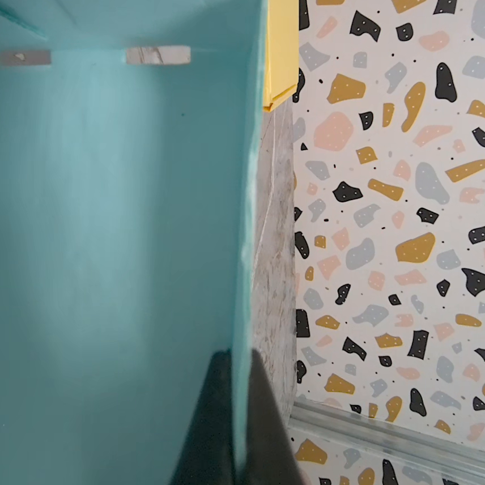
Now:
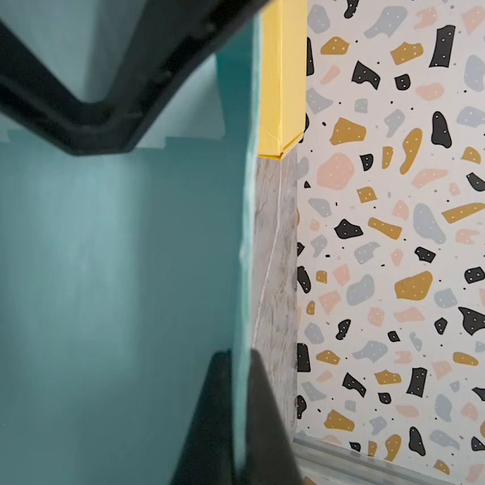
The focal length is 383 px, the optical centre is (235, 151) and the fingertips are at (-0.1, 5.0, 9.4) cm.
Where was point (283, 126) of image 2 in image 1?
[272, 72]
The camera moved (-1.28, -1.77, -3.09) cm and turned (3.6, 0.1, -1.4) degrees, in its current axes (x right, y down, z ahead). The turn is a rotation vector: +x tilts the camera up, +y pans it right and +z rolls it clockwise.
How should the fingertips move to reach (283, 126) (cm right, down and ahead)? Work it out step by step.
Same point in image 1: (272, 72)
Lens distortion: small, but non-square pixels can throw off triangulation
Depth by eye ≈ 35.0 cm
Right of the camera = (x − centre x) × depth / focal length = (283 − 235) × 35.0 / 383 = 4.4 cm
Down from the camera = (y − centre y) × depth / focal length = (126 − 151) × 35.0 / 383 = -2.3 cm
Offset = (right, down, depth) − fingertips = (4.4, -2.3, 35.0) − (-0.1, 5.0, 9.4) = (4.5, -7.3, 25.6) cm
If I closed now, would that point be between the fingertips? no
